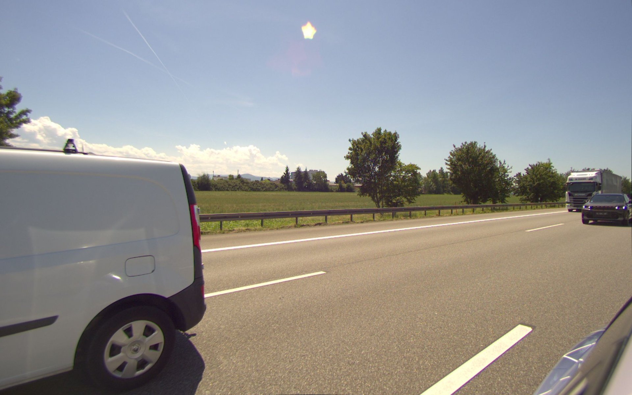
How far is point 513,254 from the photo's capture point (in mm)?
8151

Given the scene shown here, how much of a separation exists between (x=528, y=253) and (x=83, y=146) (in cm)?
935

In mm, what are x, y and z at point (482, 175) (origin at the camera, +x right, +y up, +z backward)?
(20565, 2149, -39340)

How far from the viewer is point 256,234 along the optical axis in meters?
12.2

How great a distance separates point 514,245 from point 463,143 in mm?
34962

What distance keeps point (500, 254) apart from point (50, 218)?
28.9ft

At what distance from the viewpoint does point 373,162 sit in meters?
30.1

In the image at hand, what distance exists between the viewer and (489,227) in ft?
49.0

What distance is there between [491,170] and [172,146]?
4366cm

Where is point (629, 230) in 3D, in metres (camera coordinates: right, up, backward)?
(12.98, -1.46, -13.35)

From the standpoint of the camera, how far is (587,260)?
732 cm

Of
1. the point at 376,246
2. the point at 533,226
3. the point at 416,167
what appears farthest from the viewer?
the point at 416,167

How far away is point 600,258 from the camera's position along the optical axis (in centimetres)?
750

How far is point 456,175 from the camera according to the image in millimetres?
39889

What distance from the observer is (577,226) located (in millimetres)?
15096

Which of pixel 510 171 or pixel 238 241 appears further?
pixel 510 171

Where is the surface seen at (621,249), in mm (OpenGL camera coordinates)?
(8397, -1455, -8848)

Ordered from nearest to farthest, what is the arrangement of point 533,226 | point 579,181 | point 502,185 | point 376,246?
point 376,246 < point 533,226 < point 579,181 < point 502,185

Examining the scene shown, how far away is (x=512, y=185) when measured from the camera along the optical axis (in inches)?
1807

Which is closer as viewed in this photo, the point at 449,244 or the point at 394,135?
the point at 449,244

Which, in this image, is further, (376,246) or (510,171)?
(510,171)

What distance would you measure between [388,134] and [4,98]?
24257mm

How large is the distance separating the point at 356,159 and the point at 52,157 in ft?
86.3
